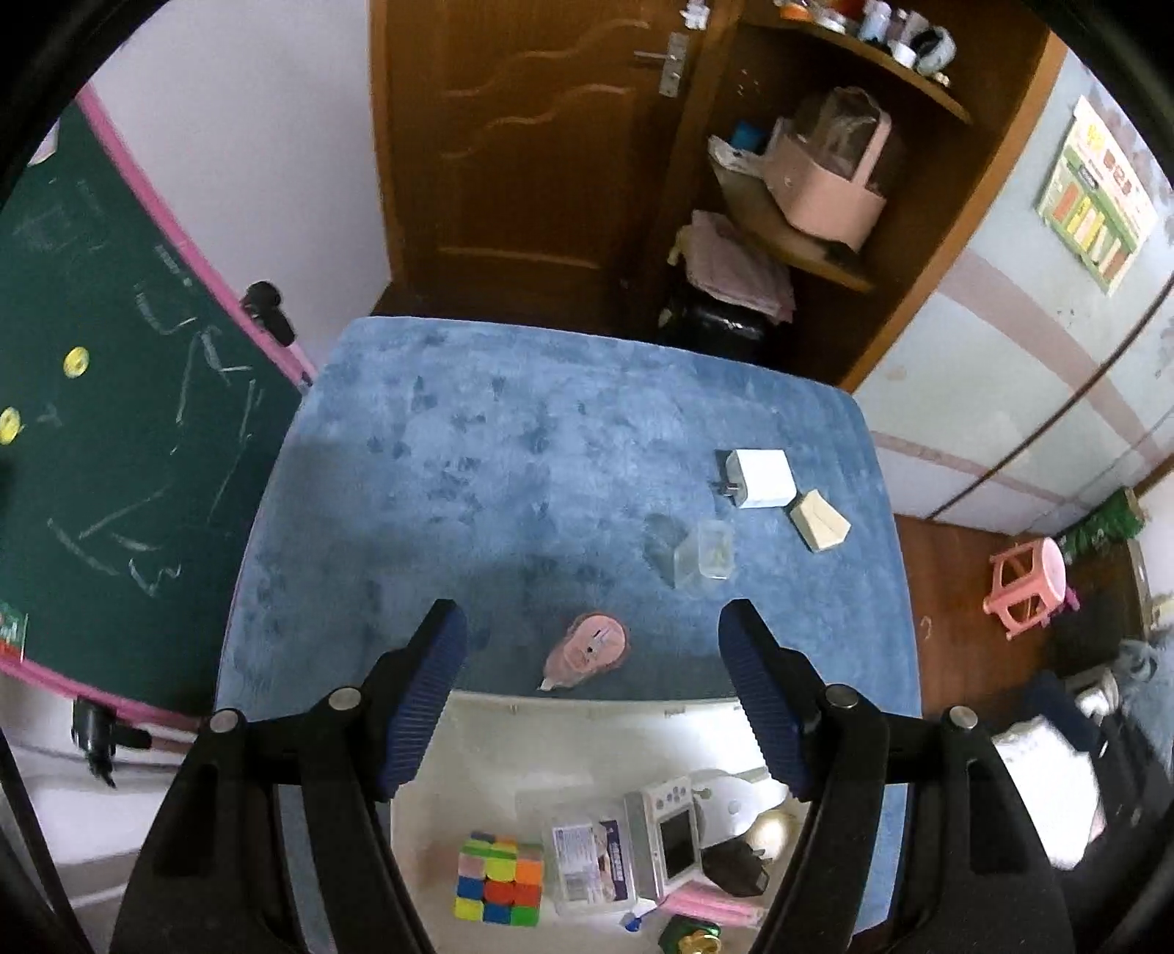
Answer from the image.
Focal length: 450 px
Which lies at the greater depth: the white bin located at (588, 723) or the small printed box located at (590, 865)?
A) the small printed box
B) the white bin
B)
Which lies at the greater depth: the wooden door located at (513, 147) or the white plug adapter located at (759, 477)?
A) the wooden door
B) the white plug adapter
A)
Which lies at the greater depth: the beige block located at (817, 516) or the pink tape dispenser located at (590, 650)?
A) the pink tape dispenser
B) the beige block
B)
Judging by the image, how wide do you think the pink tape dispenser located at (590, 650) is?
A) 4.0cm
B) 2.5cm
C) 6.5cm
A)
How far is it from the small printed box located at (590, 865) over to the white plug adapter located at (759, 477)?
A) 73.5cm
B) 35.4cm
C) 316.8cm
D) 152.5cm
B)
